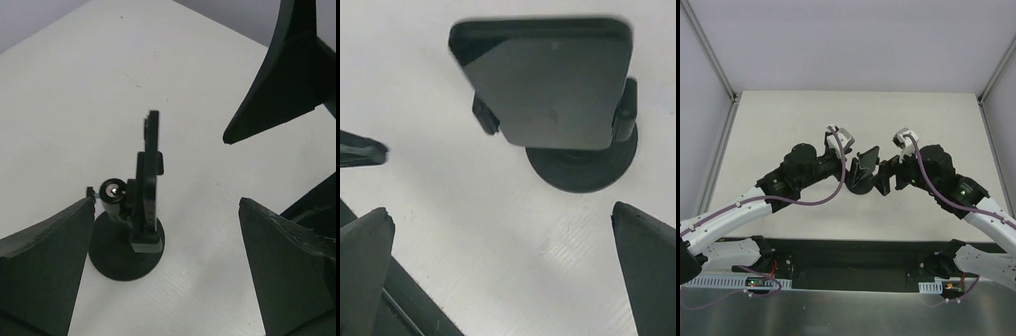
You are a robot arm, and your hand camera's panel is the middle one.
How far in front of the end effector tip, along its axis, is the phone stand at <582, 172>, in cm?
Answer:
The phone stand at <582, 172> is 15.0 centimetres ahead.
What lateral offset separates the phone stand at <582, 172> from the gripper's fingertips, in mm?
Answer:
My estimate is 76 millimetres right.
